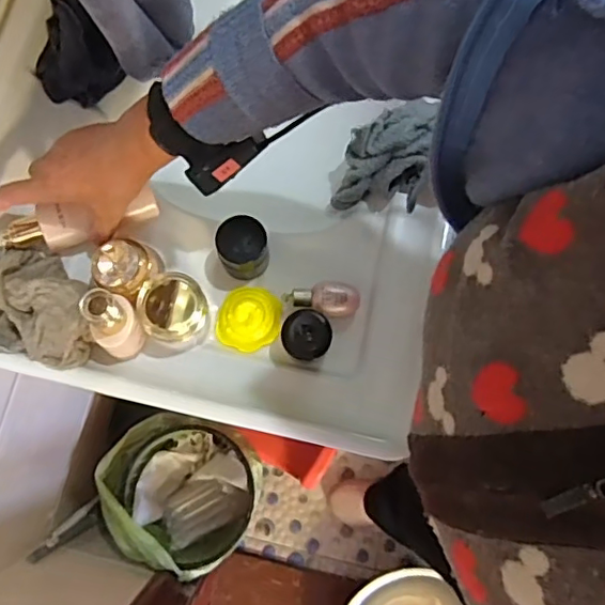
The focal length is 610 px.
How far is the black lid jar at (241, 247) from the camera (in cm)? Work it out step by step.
Opposite edges: (241, 214), (242, 281)
Real size ≈ 6.4 cm
Size in pixels = √((242 − 241)² + (281 − 214)²) = 67 px
Distance = focal length × real size / size in pixels = 610 × 6.4 / 67 = 58.3 cm
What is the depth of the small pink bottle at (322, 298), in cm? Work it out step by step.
Opposite edges: (284, 296), (357, 309)
Real size ≈ 7.4 cm
Size in pixels = √((357 − 284)² + (309 − 296)²) = 74 px
Distance = focal length × real size / size in pixels = 610 × 7.4 / 74 = 61.0 cm
